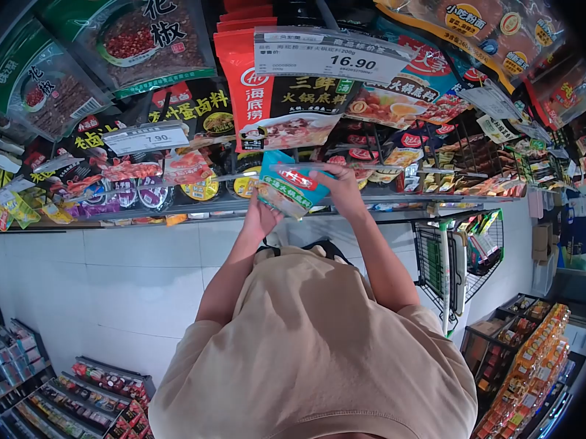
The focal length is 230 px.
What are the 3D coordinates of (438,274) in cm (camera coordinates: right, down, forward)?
(75.6, 27.9, 96.5)

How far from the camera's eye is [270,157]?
1.499 ft

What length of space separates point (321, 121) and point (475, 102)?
197mm

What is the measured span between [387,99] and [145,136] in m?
0.350

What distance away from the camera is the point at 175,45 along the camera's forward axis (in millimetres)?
138

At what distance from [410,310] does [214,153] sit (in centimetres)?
73.1

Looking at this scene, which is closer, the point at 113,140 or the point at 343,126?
the point at 113,140

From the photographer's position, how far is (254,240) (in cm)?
57.0

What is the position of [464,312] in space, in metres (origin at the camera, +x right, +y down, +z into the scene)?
(1.994, 1.056, 1.852)

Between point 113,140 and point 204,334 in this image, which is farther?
point 204,334

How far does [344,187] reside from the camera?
0.437m

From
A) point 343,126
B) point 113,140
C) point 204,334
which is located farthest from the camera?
point 343,126

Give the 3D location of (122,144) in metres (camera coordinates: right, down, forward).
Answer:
(-0.185, -0.084, 0.183)

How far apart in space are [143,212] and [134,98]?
0.741 metres

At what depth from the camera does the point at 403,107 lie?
12.80 inches

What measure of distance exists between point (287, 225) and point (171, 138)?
4.338 feet

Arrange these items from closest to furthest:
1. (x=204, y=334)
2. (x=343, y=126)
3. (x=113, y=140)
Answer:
(x=113, y=140)
(x=204, y=334)
(x=343, y=126)

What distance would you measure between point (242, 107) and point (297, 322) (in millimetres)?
273

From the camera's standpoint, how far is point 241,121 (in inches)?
9.77

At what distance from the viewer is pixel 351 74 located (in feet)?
0.430

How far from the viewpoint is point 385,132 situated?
0.506 metres

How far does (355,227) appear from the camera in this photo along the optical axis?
0.454 metres
